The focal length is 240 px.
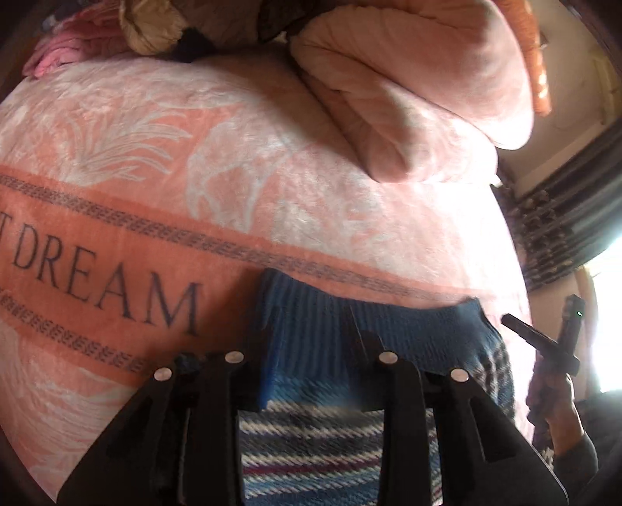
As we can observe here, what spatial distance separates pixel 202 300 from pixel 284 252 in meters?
0.085

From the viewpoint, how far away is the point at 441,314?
27.2cm

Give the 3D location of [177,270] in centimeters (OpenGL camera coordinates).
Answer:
(-10.3, -1.1, -16.2)

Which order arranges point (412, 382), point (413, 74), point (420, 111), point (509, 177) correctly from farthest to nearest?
point (509, 177), point (420, 111), point (413, 74), point (412, 382)

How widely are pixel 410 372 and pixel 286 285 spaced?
13.6 centimetres

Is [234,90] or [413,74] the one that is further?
[234,90]

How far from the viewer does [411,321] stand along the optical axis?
238 millimetres

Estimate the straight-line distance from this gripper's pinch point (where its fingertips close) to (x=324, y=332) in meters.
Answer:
0.057

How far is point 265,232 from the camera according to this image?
213 millimetres

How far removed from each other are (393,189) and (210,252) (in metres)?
0.294

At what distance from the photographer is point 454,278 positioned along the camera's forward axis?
0.350 m

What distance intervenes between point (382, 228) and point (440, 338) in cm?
15.6

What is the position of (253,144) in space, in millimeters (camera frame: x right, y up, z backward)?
(-68, 130, -251)

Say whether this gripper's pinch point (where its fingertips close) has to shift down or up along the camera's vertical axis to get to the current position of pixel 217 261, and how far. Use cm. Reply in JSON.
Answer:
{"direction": "up", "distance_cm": 3.1}

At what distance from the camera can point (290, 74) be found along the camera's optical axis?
364mm

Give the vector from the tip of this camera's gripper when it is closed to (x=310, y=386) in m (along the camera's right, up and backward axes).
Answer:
(-0.001, -0.057, -0.021)

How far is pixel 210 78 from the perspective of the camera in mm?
268

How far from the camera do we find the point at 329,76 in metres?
0.308

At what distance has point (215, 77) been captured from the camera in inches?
10.75

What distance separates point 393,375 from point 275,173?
0.754 ft

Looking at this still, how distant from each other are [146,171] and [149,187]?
20 millimetres

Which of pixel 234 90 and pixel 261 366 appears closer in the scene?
pixel 261 366

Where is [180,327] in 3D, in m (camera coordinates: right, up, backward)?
(-0.095, -0.051, -0.149)

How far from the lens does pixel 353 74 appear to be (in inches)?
10.96

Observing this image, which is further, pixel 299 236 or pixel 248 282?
pixel 299 236

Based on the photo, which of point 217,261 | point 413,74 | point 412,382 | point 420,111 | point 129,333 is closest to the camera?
point 412,382

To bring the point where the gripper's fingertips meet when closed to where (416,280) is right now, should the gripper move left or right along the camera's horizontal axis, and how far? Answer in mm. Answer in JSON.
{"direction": "right", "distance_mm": 137}
